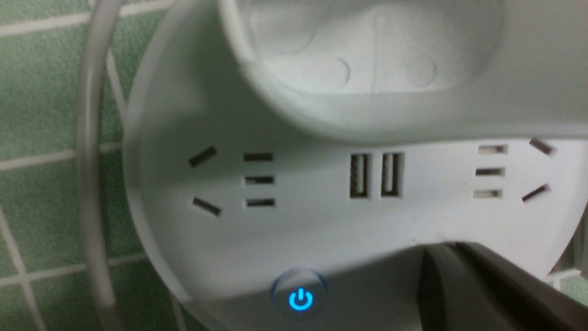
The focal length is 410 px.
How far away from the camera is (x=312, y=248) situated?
0.371 ft

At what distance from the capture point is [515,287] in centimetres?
9.0

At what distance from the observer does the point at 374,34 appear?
10.3 centimetres

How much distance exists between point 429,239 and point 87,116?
105 mm

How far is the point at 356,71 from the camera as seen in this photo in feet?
0.344

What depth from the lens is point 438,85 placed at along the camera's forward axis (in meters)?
0.107

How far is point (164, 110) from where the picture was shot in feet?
0.328

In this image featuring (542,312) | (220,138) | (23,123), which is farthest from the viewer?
(23,123)

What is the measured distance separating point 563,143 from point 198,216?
0.100 metres

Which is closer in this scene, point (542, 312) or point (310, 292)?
point (542, 312)

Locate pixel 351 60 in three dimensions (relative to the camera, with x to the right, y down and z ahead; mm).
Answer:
(14, -27, 104)

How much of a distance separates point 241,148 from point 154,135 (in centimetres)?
2.1

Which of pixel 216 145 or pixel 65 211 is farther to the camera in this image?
pixel 65 211

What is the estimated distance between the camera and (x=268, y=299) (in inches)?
4.59

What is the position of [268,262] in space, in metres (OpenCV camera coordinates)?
(-0.008, 0.025, 0.113)

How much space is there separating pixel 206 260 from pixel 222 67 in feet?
0.167

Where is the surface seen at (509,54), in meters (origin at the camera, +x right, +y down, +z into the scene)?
(0.055, -0.030, 0.107)

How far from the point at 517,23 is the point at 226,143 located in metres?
0.080

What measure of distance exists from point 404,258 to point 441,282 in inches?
0.81

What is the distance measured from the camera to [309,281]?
0.375 feet

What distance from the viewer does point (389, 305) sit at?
12.0 centimetres

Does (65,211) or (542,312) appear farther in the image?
(65,211)

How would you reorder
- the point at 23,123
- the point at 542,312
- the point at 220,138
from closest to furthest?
the point at 542,312 → the point at 220,138 → the point at 23,123
